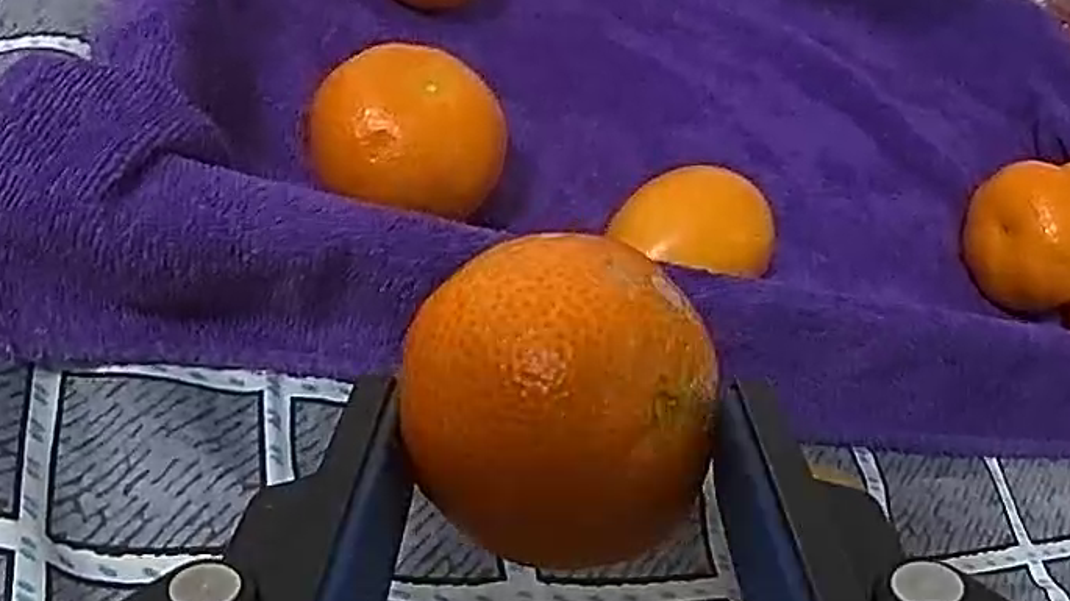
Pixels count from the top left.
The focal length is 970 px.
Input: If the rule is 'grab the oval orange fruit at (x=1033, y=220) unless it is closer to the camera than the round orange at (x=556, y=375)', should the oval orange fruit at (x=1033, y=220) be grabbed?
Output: yes
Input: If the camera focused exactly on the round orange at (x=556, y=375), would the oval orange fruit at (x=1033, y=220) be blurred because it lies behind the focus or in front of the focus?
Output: behind the focus
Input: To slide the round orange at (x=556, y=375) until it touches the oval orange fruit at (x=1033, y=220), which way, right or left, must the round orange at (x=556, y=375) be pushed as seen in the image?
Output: right
